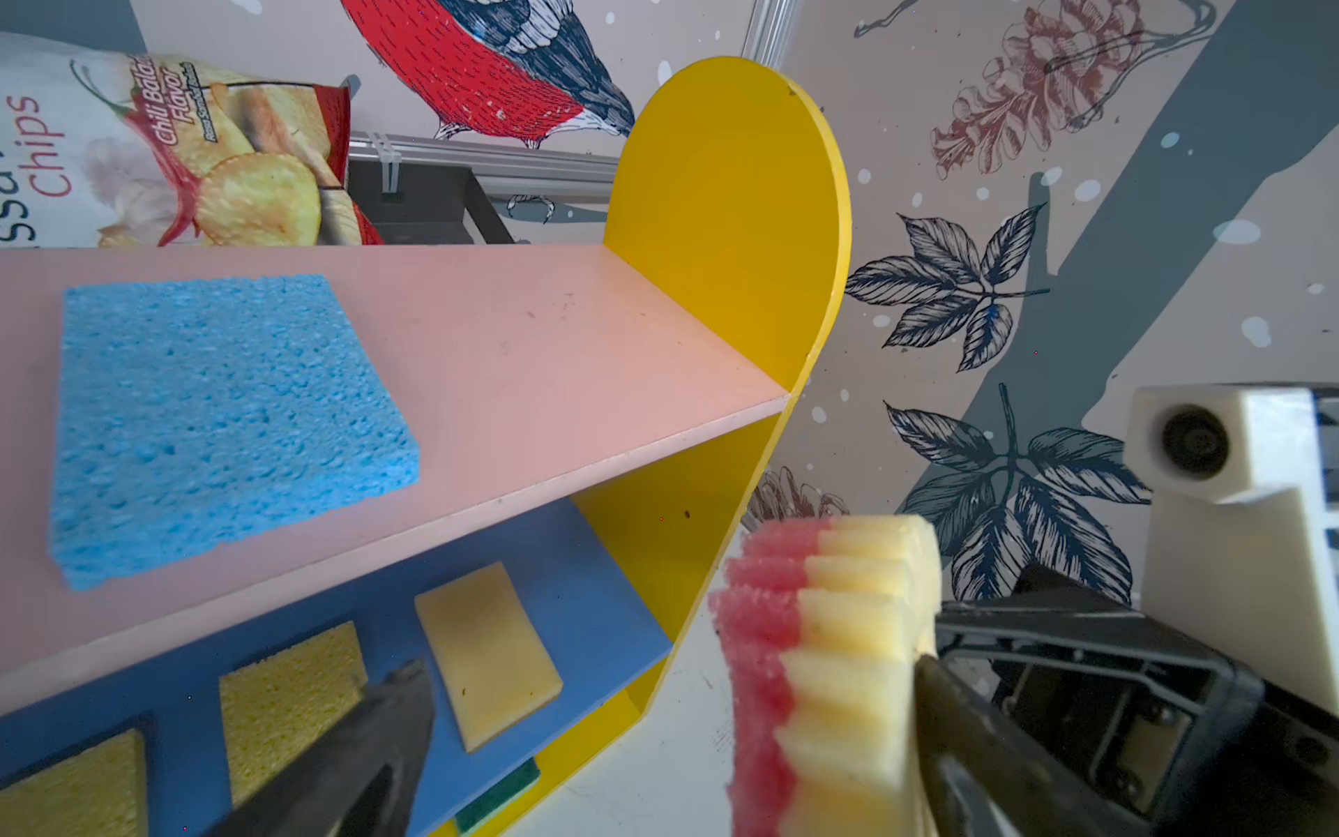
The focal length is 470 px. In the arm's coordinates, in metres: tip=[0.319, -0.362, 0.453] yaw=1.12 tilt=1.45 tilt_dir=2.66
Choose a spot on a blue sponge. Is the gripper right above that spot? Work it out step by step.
Blue sponge: pixel (217, 420)
Going straight down, the gripper lands at: (627, 762)
Error right in the picture ≈ -0.130 m
Error up in the picture ≈ 0.064 m
Picture right, in the arm's axes = (cos(yaw), sin(yaw)) = (cos(1.12), sin(1.12)) = (0.436, 0.900)
Picture up, in the arm's axes = (-sin(yaw), cos(yaw)) = (-0.900, 0.436)
Move = error right × picture right + error up × picture up = -0.130 × (0.436, 0.900) + 0.064 × (-0.900, 0.436) = (-0.114, -0.089) m
Target = tip + move = (0.319, -0.362) + (-0.114, -0.089) = (0.205, -0.451) m
Distance to move = √((-0.114)² + (-0.089)²) = 0.145 m
Lined up (within 0.02 m)? 0.145 ≥ 0.02, so no
